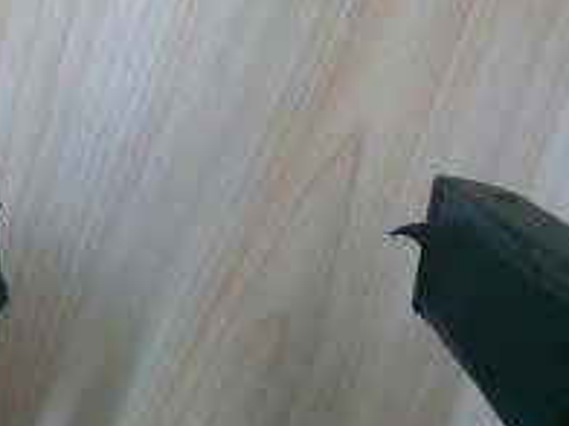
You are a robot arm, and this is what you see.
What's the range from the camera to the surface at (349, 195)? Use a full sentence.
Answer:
In camera coordinates, the surface at (349, 195) has a depth of 162 millimeters.
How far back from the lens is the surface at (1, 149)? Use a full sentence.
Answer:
The surface at (1, 149) sits 169 millimeters from the camera.
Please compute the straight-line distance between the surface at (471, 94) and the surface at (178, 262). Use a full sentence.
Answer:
The direct distance between the surface at (471, 94) and the surface at (178, 262) works out to 84 millimeters.
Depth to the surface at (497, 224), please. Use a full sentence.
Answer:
Measured from the camera, the surface at (497, 224) is 93 millimeters away.
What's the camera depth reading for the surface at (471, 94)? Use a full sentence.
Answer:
Looking through the camera, the surface at (471, 94) is about 167 millimeters away.
